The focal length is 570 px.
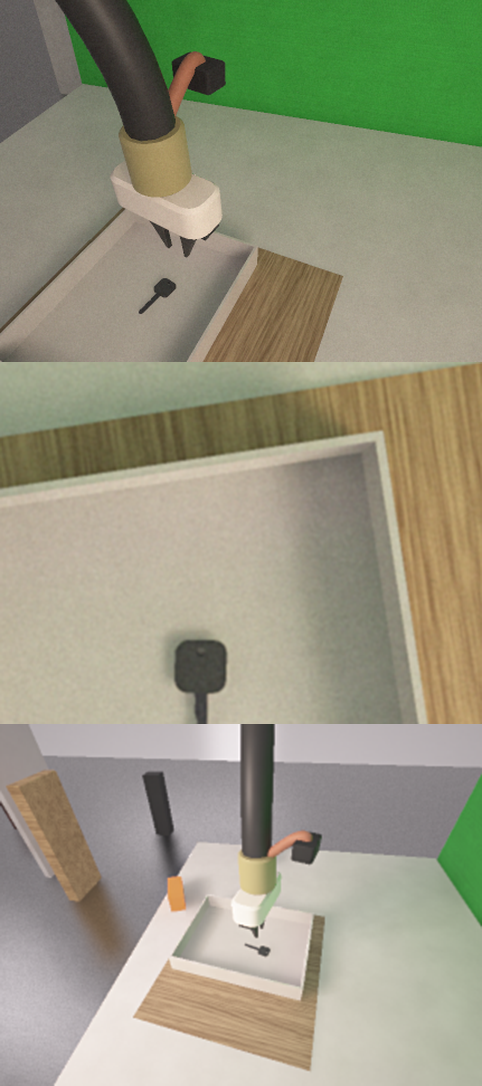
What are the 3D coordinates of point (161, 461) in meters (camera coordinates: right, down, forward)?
(-0.035, -0.036, 0.253)

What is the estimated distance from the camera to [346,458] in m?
0.246

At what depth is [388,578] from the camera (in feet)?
0.757

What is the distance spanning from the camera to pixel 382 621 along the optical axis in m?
0.247

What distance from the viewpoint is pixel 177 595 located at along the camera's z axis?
0.251 meters

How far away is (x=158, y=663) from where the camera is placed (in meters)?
0.252

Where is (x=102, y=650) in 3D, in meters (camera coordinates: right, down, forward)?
(-0.060, 0.047, 0.252)

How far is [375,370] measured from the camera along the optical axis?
0.250m

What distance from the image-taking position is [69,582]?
0.829 feet

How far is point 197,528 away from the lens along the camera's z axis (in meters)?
0.250

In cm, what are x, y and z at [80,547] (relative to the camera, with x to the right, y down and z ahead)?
(-6.9, 0.2, 25.2)

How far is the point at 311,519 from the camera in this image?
24.8 centimetres
